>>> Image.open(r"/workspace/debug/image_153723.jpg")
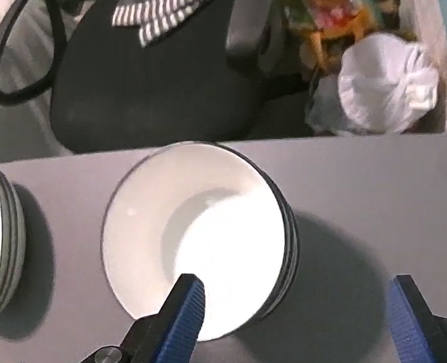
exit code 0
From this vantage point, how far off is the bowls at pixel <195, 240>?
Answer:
Roughly 253mm
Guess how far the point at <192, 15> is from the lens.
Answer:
Roughly 631mm
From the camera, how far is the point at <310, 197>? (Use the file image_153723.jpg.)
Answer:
Roughly 274mm
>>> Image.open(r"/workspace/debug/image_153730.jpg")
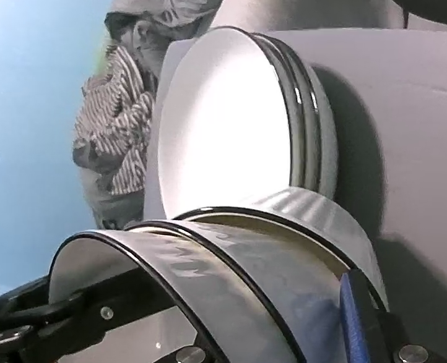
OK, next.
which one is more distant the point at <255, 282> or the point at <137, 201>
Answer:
The point at <137, 201>
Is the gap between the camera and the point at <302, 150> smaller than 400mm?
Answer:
Yes
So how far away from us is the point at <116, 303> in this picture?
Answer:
Roughly 157mm
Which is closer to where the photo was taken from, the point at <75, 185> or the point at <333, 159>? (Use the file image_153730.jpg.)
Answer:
The point at <333, 159>
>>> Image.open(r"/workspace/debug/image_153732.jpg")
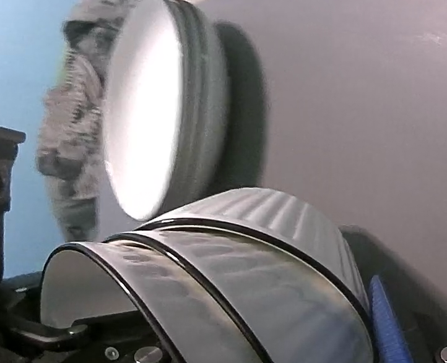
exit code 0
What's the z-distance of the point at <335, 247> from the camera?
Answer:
Roughly 124mm
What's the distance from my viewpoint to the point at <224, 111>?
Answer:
Roughly 226mm
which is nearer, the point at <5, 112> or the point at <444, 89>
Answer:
The point at <444, 89>
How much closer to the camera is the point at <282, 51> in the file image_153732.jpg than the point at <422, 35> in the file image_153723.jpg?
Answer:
471mm
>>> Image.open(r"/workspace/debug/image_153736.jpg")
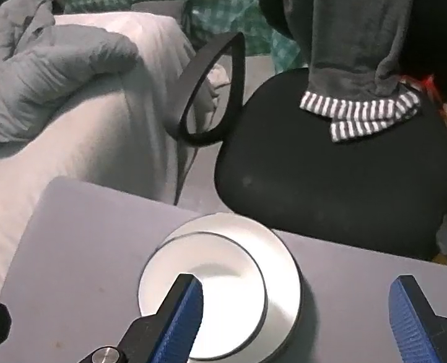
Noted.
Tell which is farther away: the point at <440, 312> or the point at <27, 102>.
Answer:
The point at <27, 102>
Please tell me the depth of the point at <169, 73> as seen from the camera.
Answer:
Roughly 1140mm
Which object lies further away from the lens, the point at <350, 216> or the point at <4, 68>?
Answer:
The point at <4, 68>
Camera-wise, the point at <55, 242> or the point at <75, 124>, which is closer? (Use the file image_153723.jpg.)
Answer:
The point at <55, 242>
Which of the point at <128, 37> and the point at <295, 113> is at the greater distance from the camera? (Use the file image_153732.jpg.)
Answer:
The point at <128, 37>
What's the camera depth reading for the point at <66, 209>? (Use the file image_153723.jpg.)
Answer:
Roughly 353mm
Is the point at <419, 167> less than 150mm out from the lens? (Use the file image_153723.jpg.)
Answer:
No
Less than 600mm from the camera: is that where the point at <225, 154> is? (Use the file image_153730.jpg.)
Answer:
Yes
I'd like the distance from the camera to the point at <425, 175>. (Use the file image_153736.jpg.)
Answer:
Roughly 629mm
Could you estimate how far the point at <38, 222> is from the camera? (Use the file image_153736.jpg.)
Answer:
Roughly 536mm
